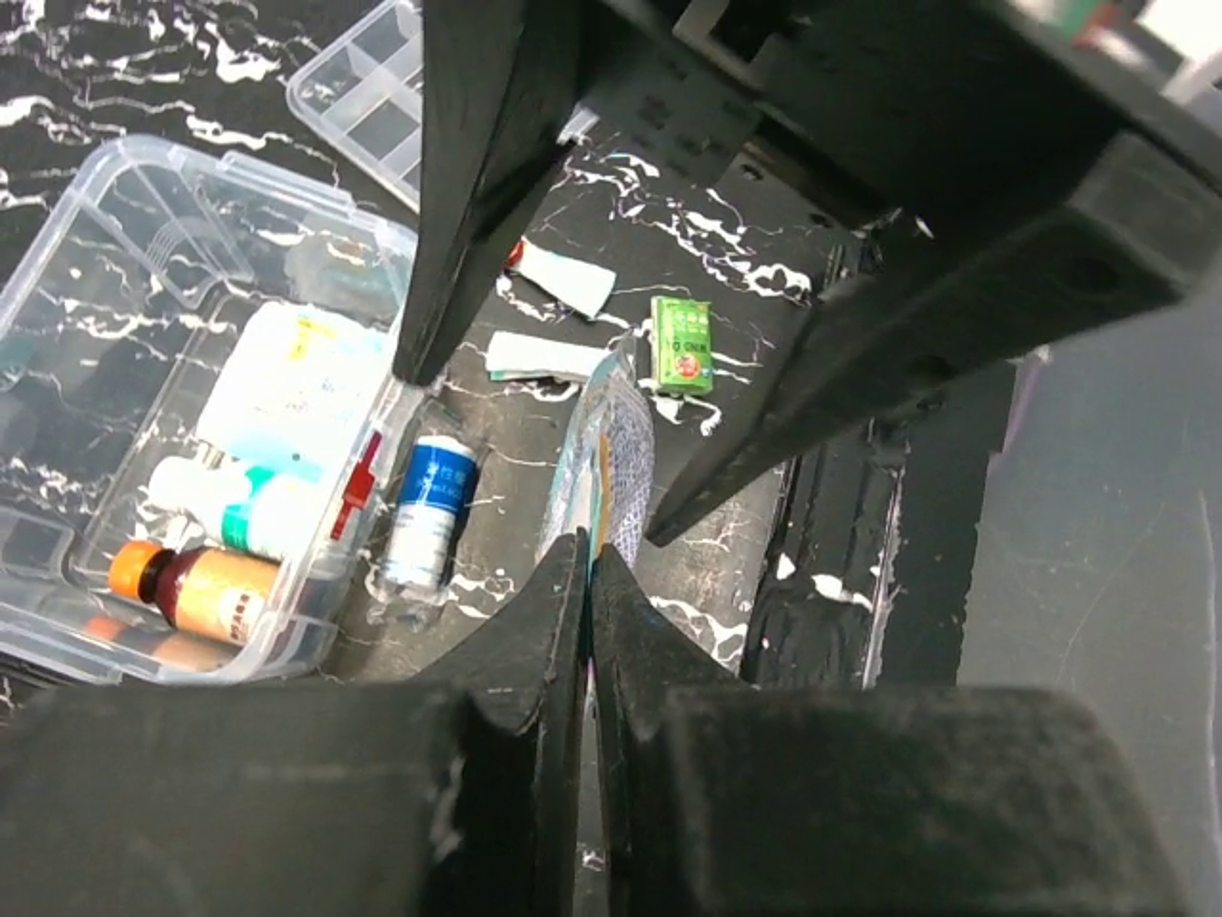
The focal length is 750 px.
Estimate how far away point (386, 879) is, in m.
0.031
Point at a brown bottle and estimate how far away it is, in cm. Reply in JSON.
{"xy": [210, 591], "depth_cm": 36.1}
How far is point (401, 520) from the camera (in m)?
0.397
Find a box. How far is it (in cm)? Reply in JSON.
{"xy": [128, 300], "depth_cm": 39.2}
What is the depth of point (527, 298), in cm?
46.7
